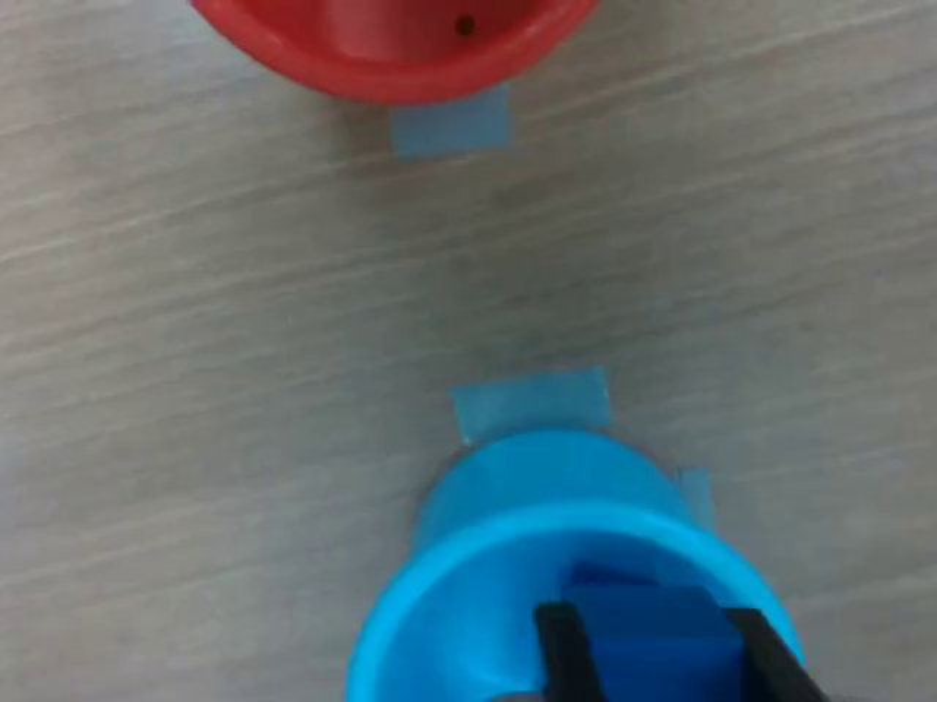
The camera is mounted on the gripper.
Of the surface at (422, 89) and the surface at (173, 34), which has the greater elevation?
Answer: the surface at (422, 89)
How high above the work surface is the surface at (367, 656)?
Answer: 0.075 m
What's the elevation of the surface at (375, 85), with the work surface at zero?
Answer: 0.075 m
